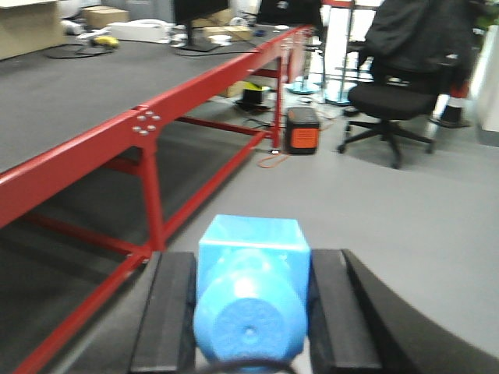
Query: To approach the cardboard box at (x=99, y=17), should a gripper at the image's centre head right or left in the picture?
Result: left
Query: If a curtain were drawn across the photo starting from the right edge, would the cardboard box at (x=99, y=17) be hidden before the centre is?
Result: no
